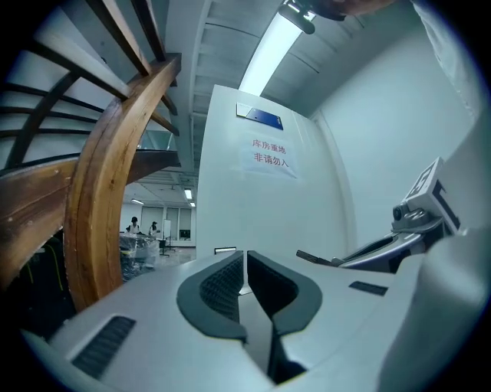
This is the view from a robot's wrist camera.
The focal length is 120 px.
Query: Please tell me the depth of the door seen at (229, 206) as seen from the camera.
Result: It's 39.9 cm away.
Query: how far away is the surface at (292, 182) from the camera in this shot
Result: I'd say 53.3 cm.
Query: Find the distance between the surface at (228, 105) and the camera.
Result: Looks like 51.4 cm.
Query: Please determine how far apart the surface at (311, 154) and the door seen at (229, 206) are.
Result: My estimate is 61.9 cm.
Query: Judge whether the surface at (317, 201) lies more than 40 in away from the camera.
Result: No.
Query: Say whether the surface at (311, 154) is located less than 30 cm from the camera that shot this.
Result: No.
